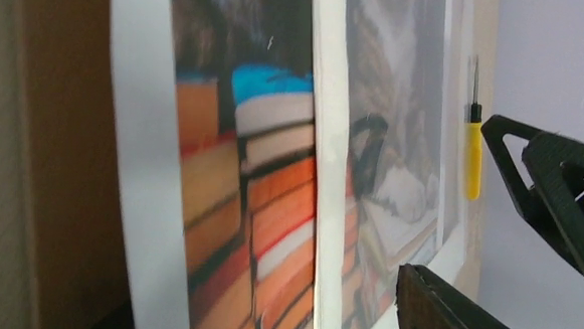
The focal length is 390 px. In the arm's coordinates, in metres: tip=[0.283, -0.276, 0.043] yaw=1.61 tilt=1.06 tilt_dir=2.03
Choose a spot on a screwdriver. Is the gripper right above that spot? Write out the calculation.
Screwdriver: at (471, 146)
Where the gripper would land: (225, 271)
Gap right in the image ≈ 0.352 m
Gap up in the image ≈ 0.009 m
Image right, in the arm's axes = (cos(yaw), sin(yaw)) = (cos(1.61), sin(1.61)) = (-0.039, 0.999)
Image up, in the arm's axes = (-sin(yaw), cos(yaw)) = (-0.999, -0.039)
Move = gap right × image right + gap up × image up = 0.352 × (-0.039, 0.999) + 0.009 × (-0.999, -0.039) = (-0.023, 0.351) m
New position = tip + move = (0.283, -0.276) + (-0.023, 0.351) = (0.260, 0.075) m
Distance to move = √((-0.023)² + 0.351²) = 0.352 m
Lined up (within 0.02 m)? 0.352 ≥ 0.02, so no
